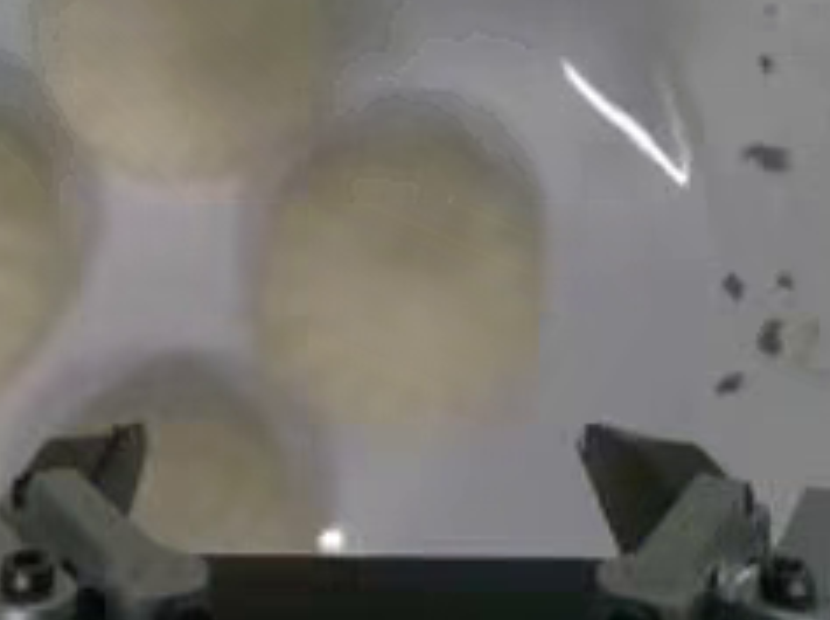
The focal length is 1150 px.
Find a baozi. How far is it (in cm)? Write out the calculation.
Pixel: (404, 260)
Edge pixels: (399, 106), (399, 425)
Size in the image = 425 - 106 = 319 px
Actual size ~ 8.5 cm
Distance = focal length * actual size / size in the image = 1150 * 8.5 / 319 = 30.6 cm
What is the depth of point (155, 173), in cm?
30.3
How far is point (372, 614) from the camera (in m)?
0.15
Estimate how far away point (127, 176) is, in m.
0.30
